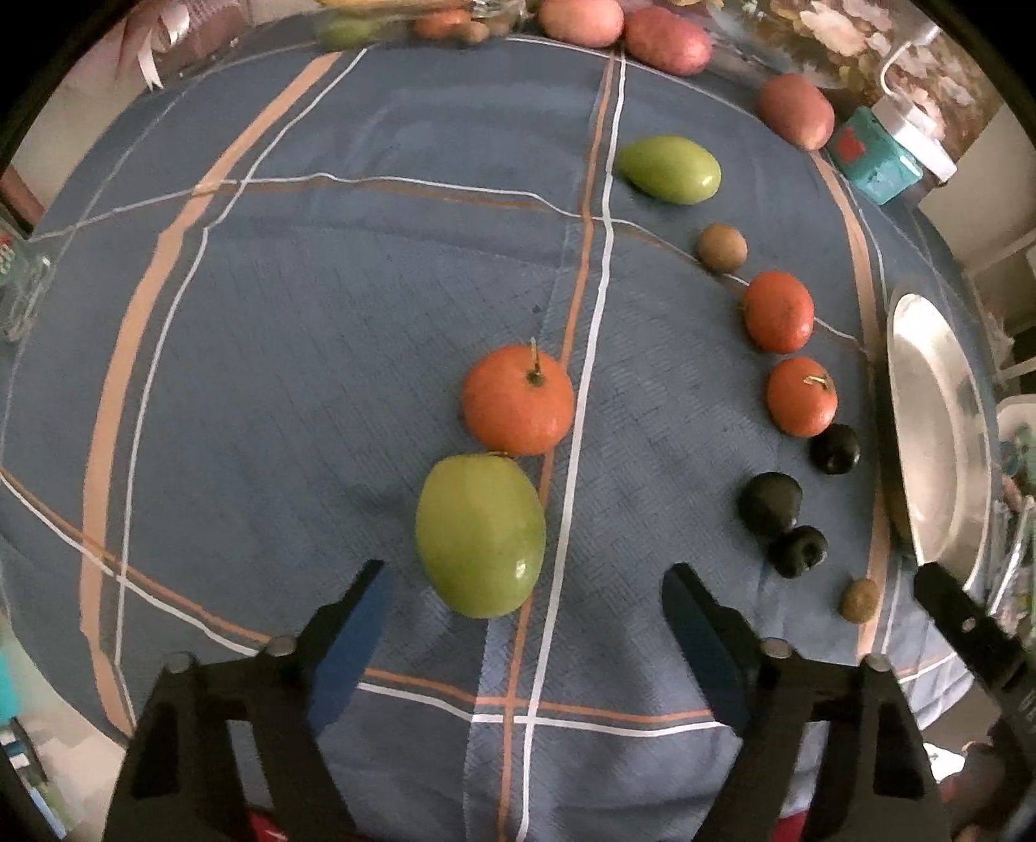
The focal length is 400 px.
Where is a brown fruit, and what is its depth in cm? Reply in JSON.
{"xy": [720, 247], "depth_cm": 15.1}
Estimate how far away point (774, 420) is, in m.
0.157
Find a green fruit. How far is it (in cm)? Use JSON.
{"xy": [480, 513], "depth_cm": 10.3}
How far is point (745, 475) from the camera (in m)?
0.150
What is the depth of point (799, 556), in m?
0.130
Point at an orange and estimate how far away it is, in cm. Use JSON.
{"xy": [778, 305], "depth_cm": 13.5}
